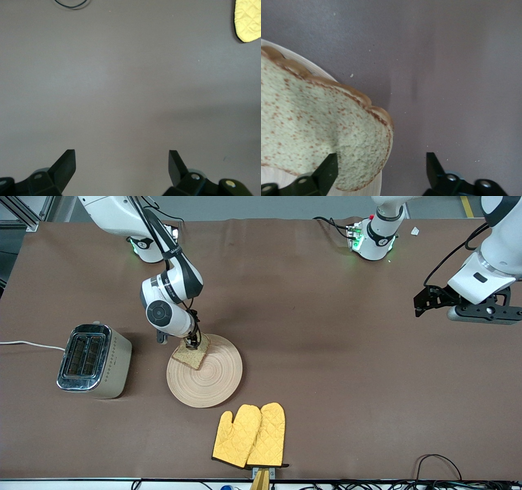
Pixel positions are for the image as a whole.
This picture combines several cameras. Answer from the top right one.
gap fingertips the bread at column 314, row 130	7.0 cm
